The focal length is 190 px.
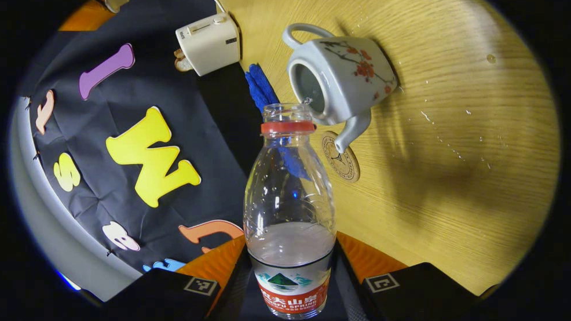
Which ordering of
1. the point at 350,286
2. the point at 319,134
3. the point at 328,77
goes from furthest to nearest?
the point at 319,134, the point at 328,77, the point at 350,286

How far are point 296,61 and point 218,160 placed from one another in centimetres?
53.3

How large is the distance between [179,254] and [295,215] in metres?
0.895

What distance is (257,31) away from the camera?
268 mm

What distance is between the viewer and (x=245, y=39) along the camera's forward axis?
1.149 feet

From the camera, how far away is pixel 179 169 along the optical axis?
56.0 cm

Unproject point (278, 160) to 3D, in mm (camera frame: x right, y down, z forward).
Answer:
(-4, 0, 96)

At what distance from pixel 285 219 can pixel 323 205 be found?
2.2cm

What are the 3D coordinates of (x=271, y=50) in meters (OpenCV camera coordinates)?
(-0.027, -0.220, 0.274)

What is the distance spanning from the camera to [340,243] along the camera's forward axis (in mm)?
111

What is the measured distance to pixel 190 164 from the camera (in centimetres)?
56.4

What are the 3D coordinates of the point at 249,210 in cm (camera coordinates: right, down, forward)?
(-2.1, 3.2, 10.0)

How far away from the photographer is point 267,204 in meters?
0.094

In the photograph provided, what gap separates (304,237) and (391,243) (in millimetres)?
251

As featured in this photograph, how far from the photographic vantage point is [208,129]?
552 mm

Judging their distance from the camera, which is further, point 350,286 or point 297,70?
point 297,70

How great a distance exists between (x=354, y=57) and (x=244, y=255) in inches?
6.23

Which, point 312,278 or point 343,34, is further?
point 343,34

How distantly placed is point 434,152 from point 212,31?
0.485 metres

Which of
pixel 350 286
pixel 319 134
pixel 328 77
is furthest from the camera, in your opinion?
pixel 319 134

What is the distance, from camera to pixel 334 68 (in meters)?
0.087

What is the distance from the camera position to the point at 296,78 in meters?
0.122

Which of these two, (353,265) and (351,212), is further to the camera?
(351,212)
